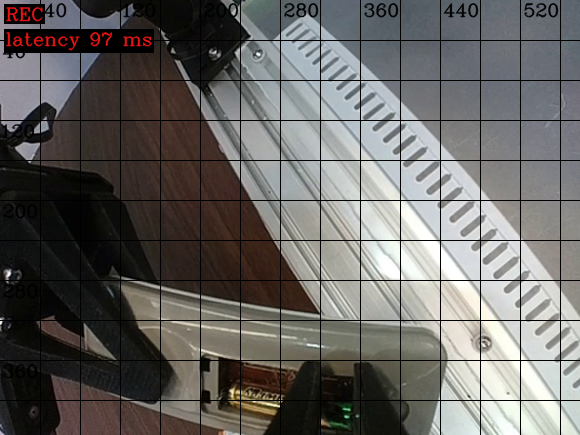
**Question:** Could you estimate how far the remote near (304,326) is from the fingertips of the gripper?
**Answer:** Roughly 1.8 cm.

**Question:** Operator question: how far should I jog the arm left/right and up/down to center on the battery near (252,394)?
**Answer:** Go 2.7 cm left and 1.1 cm down.

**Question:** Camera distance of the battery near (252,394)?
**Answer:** Estimated at 9.7 cm.

